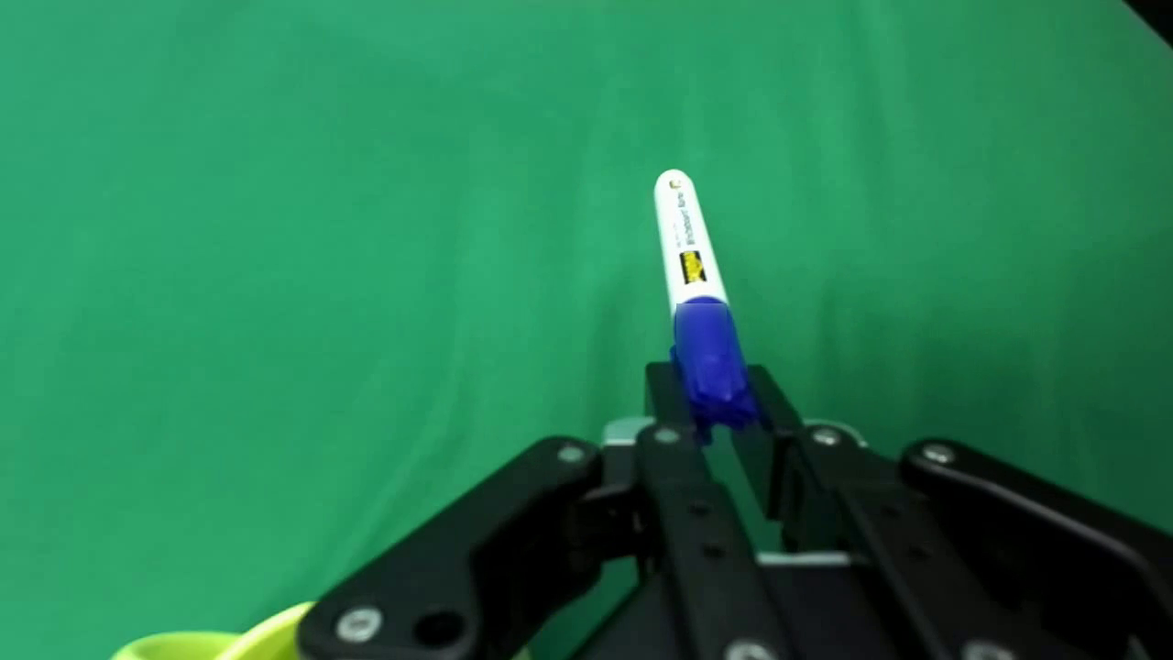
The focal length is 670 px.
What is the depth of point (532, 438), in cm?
27.0
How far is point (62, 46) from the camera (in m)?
0.315
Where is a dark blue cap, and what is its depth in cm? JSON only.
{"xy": [707, 351], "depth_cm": 15.9}
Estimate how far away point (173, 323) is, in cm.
27.8
